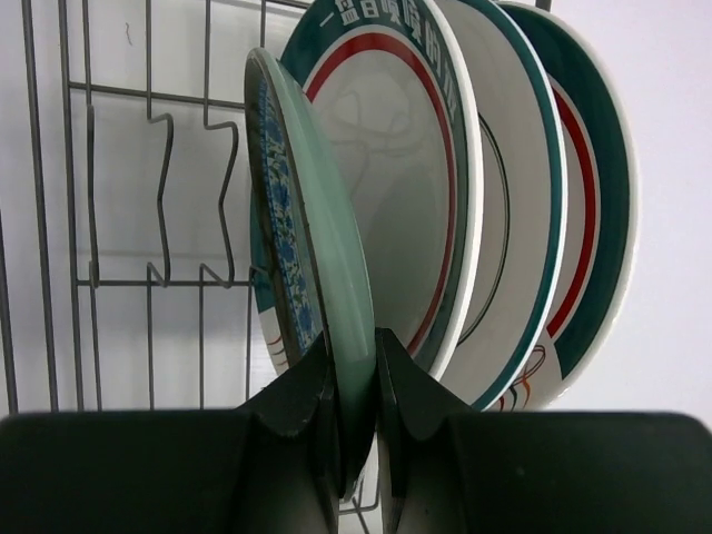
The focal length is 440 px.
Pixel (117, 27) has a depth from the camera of 25.0 cm.
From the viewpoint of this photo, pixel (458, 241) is 12.8 cm away.
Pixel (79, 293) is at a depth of 27.5 cm.
